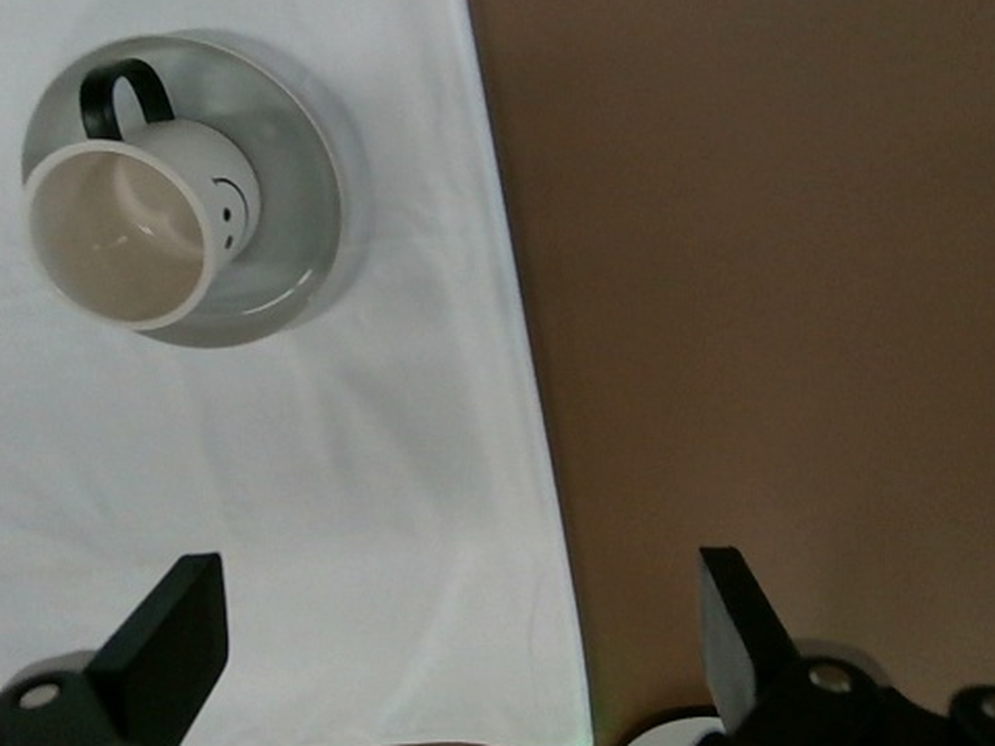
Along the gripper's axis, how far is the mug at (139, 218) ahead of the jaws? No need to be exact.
31 centimeters

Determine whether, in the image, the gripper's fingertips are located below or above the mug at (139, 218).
below

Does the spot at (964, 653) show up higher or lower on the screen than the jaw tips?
lower

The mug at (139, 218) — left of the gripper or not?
yes

